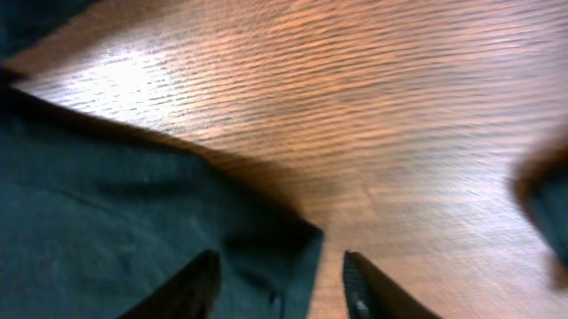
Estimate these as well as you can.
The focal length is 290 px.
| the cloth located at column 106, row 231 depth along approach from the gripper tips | 3 centimeters |
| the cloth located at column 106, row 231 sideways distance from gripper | 8 centimeters to the left |
